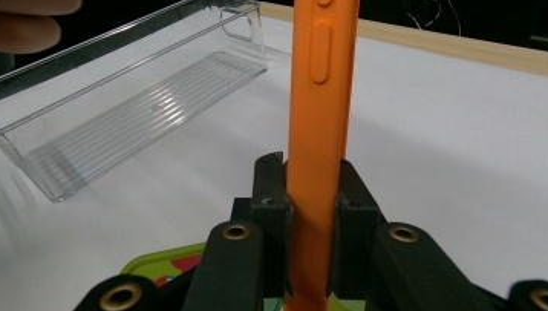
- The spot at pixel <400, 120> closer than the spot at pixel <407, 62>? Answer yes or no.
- yes
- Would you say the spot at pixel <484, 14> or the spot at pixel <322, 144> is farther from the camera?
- My answer is the spot at pixel <484, 14>.
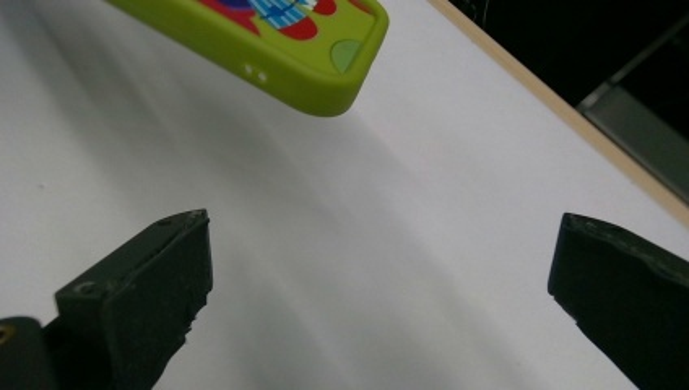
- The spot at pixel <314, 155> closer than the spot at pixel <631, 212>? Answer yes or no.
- yes
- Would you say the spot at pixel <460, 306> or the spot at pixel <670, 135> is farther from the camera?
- My answer is the spot at pixel <670, 135>.
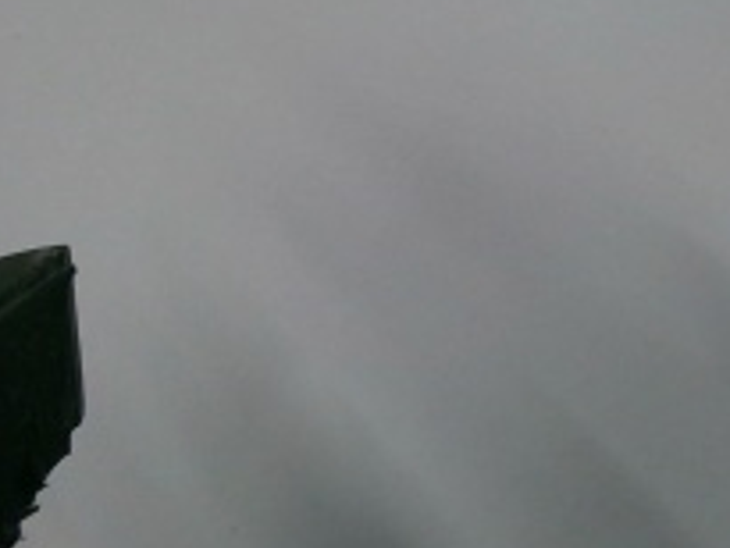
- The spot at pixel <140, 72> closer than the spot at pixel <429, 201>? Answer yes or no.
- no
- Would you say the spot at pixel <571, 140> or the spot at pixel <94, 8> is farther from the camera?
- My answer is the spot at pixel <94, 8>.
